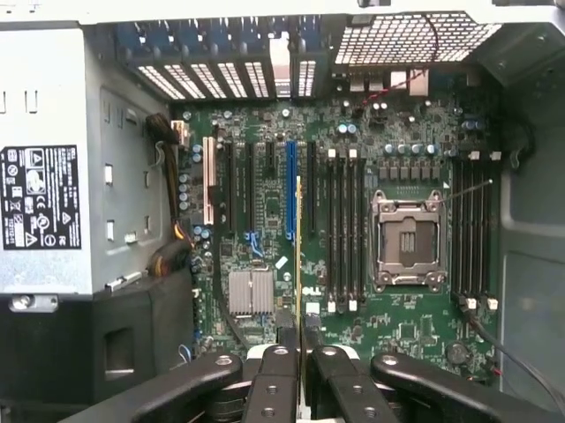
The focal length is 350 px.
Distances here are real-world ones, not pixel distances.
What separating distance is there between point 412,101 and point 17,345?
0.375 meters

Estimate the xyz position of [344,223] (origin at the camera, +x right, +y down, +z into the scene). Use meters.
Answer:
(0.063, 0.008, 0.349)

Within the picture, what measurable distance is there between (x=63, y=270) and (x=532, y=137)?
0.382 meters

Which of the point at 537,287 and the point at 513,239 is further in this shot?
the point at 513,239

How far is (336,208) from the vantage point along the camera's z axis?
1.145 feet

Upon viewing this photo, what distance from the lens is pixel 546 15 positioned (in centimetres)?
20.8

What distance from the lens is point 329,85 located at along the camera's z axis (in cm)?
33.6

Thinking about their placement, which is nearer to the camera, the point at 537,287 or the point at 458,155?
the point at 537,287

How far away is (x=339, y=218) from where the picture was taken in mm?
349

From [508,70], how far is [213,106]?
26.1cm

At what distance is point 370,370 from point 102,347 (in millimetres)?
188

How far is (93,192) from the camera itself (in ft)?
0.718

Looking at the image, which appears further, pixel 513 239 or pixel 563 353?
pixel 513 239

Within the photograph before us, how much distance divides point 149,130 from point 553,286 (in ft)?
1.181

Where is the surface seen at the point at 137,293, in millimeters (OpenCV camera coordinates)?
(-99, 53, 238)

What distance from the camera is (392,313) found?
0.353m

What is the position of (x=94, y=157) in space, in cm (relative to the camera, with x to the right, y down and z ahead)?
(-12.0, -3.8, 22.1)

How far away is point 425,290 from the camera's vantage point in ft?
1.152

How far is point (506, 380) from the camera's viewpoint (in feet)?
1.115

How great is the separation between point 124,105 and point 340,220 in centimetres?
21.7

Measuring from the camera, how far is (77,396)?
0.706ft

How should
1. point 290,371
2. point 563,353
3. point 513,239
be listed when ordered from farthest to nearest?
1. point 513,239
2. point 563,353
3. point 290,371

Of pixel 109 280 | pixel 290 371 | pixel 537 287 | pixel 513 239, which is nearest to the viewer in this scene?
pixel 290 371
